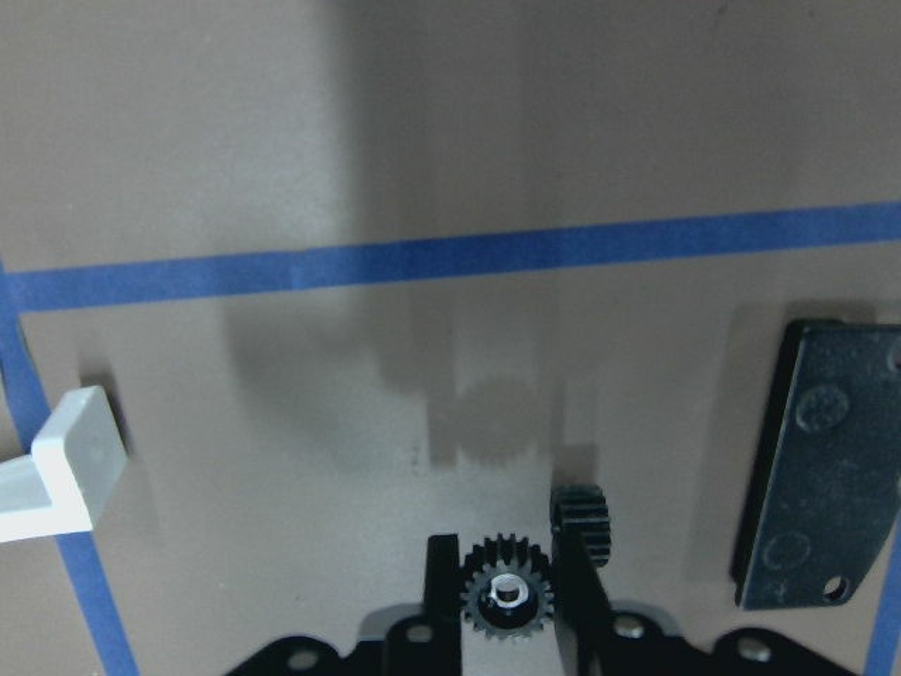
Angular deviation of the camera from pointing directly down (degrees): 22
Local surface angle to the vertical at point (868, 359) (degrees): 87
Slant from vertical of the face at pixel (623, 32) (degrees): 90
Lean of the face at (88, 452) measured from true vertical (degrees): 4
